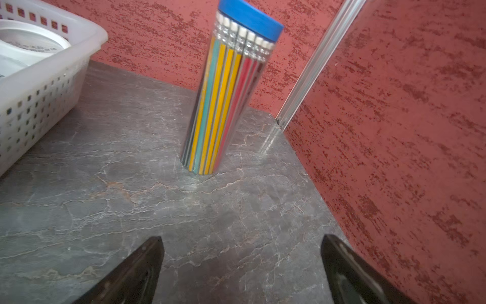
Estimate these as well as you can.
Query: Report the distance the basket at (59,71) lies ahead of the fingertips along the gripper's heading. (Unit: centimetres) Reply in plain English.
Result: The fingertips would draw level with the basket at (59,71) after a forward move of 9.1 centimeters.
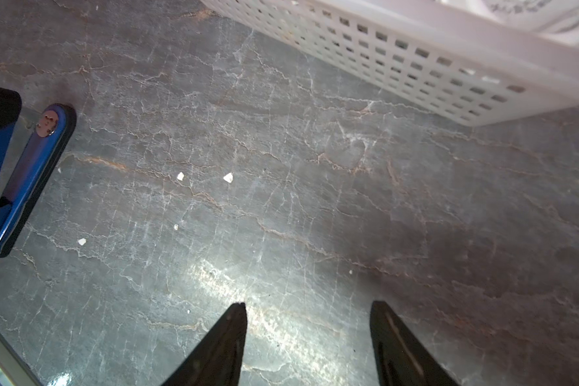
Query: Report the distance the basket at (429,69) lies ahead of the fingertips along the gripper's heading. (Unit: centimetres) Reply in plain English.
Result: The fingertips would draw level with the basket at (429,69) after a forward move of 6.6 centimeters.
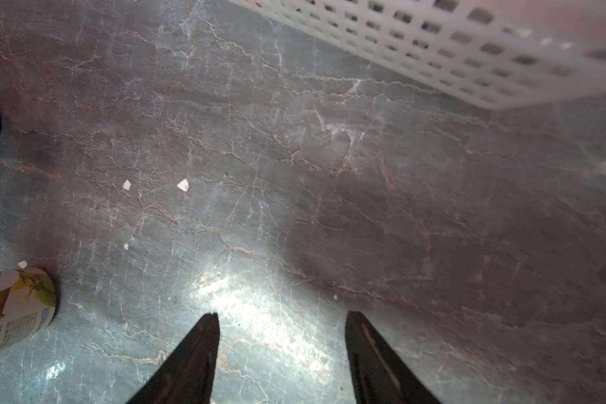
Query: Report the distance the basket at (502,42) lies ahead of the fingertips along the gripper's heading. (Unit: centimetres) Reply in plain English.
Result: The fingertips would draw level with the basket at (502,42) after a forward move of 2.7 centimeters.
